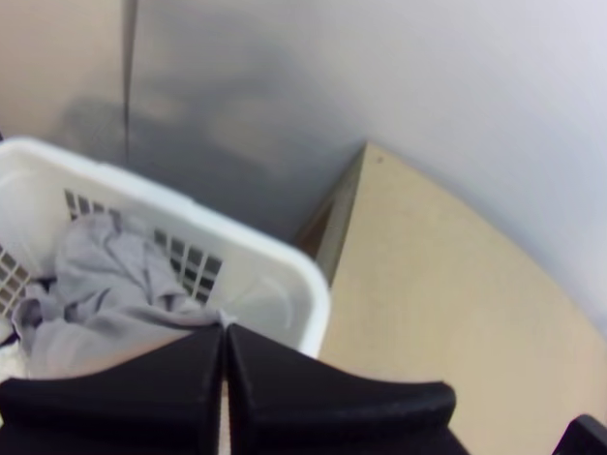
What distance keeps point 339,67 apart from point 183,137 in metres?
0.326

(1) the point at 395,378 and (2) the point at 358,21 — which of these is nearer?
(1) the point at 395,378

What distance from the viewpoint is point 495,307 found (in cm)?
41.4

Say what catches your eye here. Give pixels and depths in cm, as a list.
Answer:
- white basket (199, 218): 29.6 cm

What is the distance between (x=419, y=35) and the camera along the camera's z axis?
34.9cm

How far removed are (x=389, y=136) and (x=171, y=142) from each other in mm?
401

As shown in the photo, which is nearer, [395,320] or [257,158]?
[395,320]

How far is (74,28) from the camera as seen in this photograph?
1.344 feet

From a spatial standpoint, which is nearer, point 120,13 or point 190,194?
point 120,13

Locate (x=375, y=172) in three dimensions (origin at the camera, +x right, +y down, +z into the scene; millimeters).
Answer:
(98, -73, 439)

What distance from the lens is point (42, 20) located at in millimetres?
392

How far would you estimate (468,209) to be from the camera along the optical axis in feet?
1.618

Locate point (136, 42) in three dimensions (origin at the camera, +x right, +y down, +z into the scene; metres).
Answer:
(-0.246, -0.305, 0.427)

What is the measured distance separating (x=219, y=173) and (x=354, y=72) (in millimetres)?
341

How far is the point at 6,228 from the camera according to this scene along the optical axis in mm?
287

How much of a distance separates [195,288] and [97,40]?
1.506ft

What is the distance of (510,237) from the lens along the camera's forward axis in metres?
0.544

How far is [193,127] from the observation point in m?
0.553
